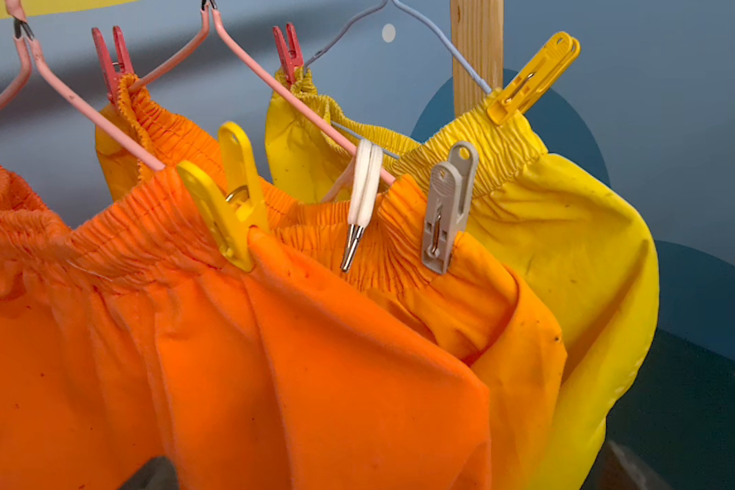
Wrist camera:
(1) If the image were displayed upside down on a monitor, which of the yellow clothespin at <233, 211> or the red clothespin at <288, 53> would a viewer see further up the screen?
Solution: the yellow clothespin
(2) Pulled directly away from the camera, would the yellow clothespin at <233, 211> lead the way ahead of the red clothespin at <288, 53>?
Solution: no
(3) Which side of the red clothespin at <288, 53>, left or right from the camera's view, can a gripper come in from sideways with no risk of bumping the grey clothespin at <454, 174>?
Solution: left
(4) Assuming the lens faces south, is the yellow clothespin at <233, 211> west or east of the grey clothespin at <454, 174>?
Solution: east
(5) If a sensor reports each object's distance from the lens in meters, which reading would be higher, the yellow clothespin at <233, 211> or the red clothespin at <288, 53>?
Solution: the red clothespin
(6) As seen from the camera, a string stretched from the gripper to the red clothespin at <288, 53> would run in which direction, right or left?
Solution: left
